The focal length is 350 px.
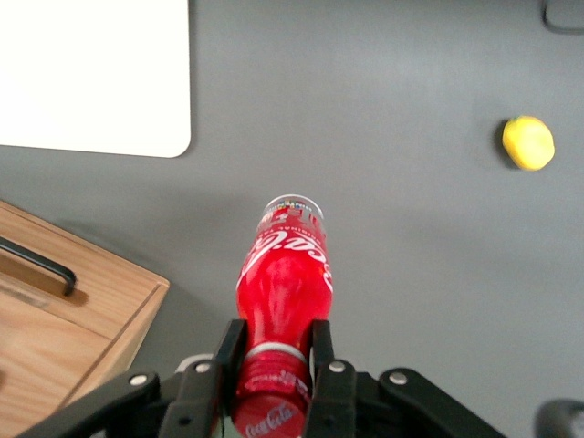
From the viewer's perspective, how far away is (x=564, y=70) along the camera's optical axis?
0.496 meters

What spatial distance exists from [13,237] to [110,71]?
266 millimetres

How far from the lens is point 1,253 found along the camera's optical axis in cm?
44.2

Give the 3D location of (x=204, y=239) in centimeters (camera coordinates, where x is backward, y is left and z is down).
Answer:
(-56.7, 14.7, 3.2)

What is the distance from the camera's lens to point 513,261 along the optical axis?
0.590 m

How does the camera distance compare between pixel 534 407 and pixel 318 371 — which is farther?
pixel 534 407

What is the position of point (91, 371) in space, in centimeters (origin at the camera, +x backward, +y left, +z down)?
(-38.0, 22.4, 16.7)

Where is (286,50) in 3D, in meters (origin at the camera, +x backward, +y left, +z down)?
(-0.480, 0.013, -0.231)

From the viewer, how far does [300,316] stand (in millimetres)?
150

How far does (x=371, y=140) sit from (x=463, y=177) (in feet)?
0.513

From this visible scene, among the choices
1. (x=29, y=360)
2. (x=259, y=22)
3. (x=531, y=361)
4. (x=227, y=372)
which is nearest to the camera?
(x=227, y=372)

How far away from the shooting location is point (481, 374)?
2.189 ft

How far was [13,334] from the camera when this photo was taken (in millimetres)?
370

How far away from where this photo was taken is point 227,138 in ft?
1.694

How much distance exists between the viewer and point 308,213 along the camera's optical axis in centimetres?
25.4

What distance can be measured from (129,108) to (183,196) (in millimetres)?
147

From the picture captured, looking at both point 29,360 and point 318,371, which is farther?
point 29,360

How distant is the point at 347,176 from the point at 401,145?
9.2 centimetres

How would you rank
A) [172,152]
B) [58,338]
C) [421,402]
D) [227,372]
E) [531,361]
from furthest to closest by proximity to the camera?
[531,361] > [172,152] > [58,338] > [227,372] > [421,402]

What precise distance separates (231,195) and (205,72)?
0.179m

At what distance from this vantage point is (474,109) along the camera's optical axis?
1.674ft

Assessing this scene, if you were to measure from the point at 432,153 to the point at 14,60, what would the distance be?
60.4cm

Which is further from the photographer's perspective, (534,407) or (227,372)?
(534,407)
